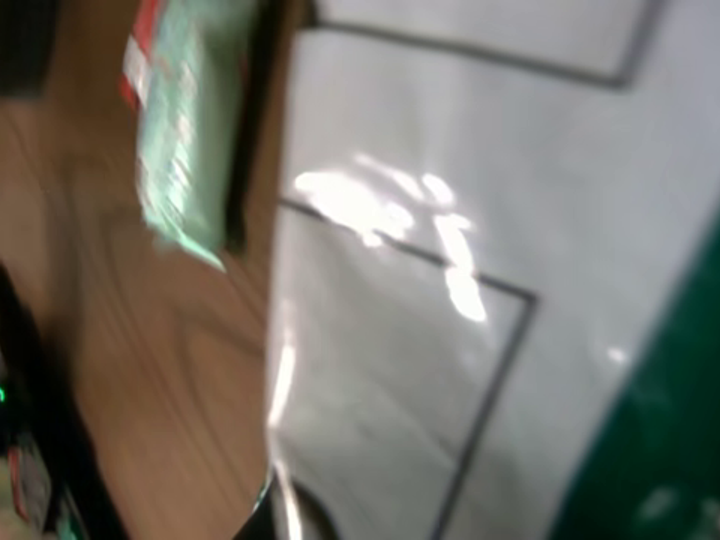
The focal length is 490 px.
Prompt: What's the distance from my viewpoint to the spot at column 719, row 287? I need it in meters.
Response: 0.111

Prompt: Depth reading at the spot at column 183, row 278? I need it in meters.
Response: 0.254

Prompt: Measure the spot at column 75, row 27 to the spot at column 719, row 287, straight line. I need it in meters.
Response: 0.417

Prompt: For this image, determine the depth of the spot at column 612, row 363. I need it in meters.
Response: 0.125

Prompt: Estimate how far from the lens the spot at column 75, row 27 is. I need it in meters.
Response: 0.348

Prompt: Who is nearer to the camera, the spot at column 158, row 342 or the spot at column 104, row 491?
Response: spot at column 158, row 342

